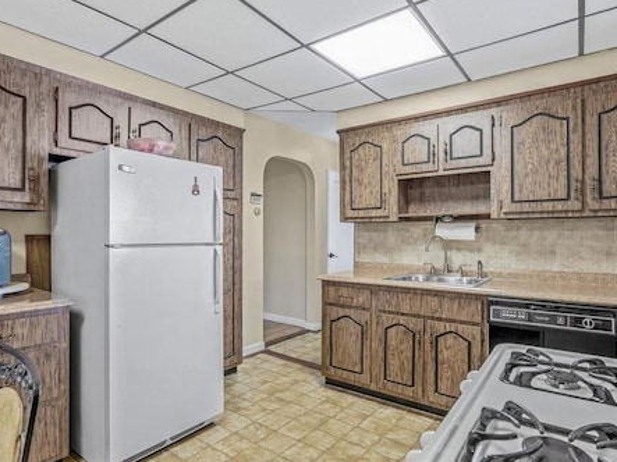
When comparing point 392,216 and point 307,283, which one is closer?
point 392,216

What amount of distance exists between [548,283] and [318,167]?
292 centimetres

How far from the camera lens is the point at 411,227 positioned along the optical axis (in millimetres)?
3561

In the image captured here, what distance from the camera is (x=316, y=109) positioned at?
3718 millimetres

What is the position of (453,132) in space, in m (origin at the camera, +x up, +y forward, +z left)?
(0.75, 3.12, -1.11)

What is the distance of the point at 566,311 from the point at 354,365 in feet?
4.84

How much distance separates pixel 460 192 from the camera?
3.33 metres

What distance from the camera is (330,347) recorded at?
321cm

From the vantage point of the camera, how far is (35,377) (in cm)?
94

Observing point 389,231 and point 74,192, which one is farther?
point 389,231

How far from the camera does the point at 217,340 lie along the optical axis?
2.59 m

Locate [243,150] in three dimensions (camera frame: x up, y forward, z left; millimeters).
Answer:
(757, 3767, 625)

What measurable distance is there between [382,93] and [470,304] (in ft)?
5.84

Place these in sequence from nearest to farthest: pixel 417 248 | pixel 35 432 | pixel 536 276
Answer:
pixel 35 432 → pixel 536 276 → pixel 417 248

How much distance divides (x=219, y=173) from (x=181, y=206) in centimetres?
38

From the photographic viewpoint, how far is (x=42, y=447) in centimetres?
195

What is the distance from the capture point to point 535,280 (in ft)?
9.64

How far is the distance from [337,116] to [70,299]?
2.75 m

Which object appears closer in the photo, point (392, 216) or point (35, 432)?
point (35, 432)

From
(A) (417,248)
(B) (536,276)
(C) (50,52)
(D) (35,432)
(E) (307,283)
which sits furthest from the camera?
(E) (307,283)

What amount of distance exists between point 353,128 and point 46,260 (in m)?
2.63

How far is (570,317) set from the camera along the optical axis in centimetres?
230

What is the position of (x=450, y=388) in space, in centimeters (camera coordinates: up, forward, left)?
(-106, 268, -94)
